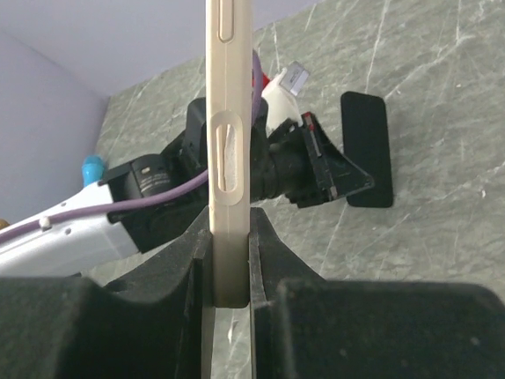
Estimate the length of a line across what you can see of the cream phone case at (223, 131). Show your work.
Physical size ~ 1.2 cm
Opposite edges: (207, 131), (250, 132)
Size in the image = sqrt((250 - 207)**2 + (132 - 131)**2) = 43 px
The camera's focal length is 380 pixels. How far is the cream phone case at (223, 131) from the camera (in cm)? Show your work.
Depth = focal length * physical size / size in the image = 380 * 1.2 / 43 = 10.6 cm
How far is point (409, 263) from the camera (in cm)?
44.5
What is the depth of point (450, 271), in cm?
41.7
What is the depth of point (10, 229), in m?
0.321
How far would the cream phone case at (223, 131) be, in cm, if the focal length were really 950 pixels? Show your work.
Depth = focal length * physical size / size in the image = 950 * 1.2 / 43 = 26.5 cm
